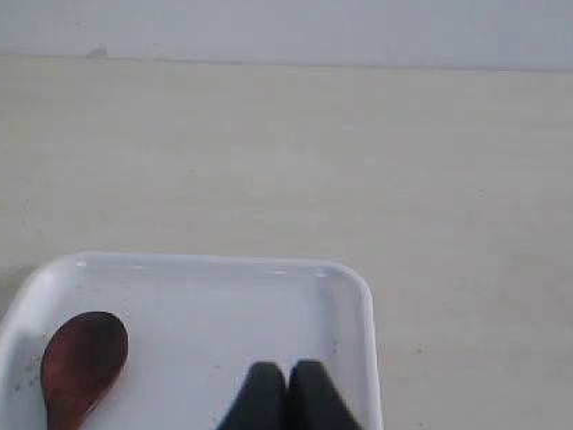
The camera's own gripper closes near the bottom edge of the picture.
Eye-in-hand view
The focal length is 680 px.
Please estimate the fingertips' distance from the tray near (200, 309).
around 27.0 centimetres
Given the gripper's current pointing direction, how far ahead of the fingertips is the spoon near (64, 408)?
around 16.5 centimetres
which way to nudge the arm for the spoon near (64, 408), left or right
left
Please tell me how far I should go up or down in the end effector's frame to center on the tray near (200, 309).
down by 10.6 centimetres
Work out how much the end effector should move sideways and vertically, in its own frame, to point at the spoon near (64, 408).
left by 10.3 centimetres, then down by 11.6 centimetres
